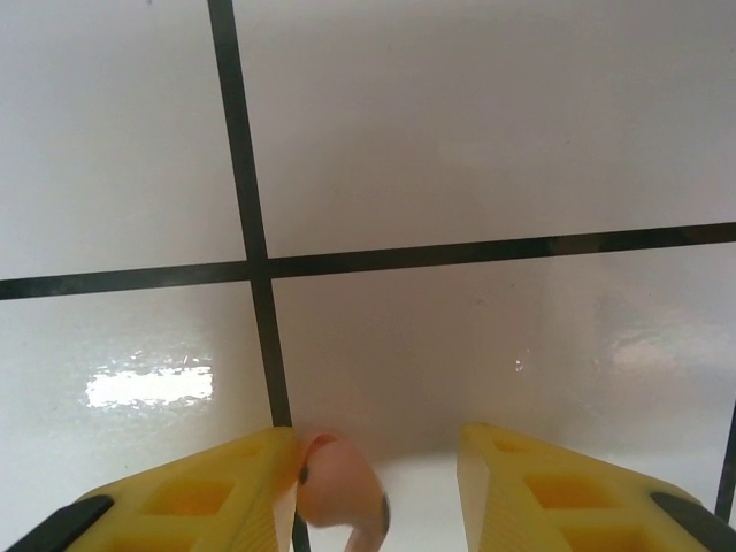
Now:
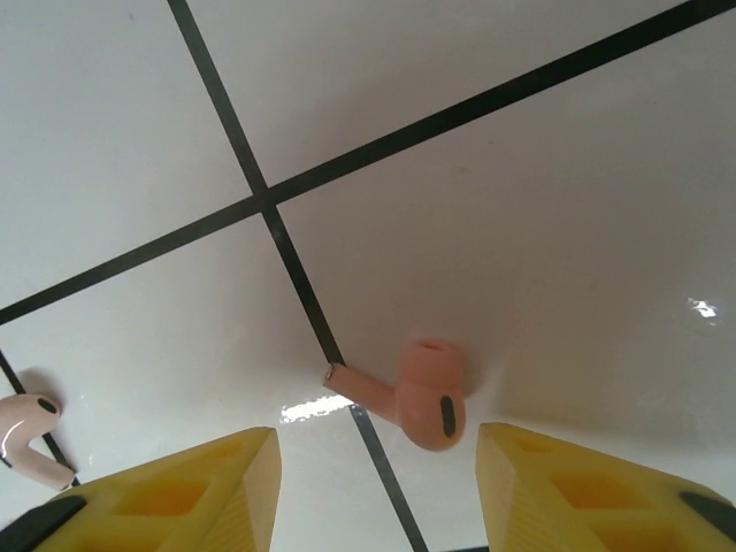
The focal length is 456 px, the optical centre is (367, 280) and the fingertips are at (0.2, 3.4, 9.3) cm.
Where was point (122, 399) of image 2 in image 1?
out of view
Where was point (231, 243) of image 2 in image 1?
[204, 298]
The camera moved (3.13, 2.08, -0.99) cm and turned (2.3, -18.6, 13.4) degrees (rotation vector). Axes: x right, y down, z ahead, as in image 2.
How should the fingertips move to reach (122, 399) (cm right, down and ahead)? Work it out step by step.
Match in image 1: out of view, so can't triangulate
Estimated depth: about 12.7 cm
Right of the camera = (x - centre x) * depth / focal length = (122 - 367) * 12.7 / 456 = -6.8 cm
Down from the camera = (y - centre y) * depth / focal length = (399 - 280) * 12.7 / 456 = 3.3 cm
From the fingertips = (right, down, depth) - fingertips = (-6.8, 3.3, 12.7) - (0.2, 3.4, 9.3) = (-7.0, -0.1, 3.4) cm
Would the fingertips close on that exact spot? no
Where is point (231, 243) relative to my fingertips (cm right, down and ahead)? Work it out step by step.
Match in image 1: (204, 298)
Lens distortion: small
Corrected for the turn = (204, 298) rotated by (-2.3, 18.6, -13.4) degrees = (367, 333)
Parallax in x = 367 - 231 = 136 px
Pixels from centre = 367 - 367 = 0 px
Depth = (focal length * move right - pixels from centre * move ahead) / parallax = (456 * 3.13 - 0 * (-0.99)) / 136 = (1427.28 - 0) / 136 = 1427.28 / 136 = 10.5 cm
Right of the camera = (x - centre x) * depth / focal length = (231 - 367) * 10.5 / 456 = -3.1 cm
Down from the camera = (y - centre y) * depth / focal length = (243 - 280) * 10.5 / 456 = -0.9 cm
From the fingertips = (right, down, depth) - fingertips = (-3.1, -0.9, 10.5) - (0.2, 3.4, 9.3) = (-3.3, -4.3, 1.2) cm
Would the fingertips close on that exact spot? no
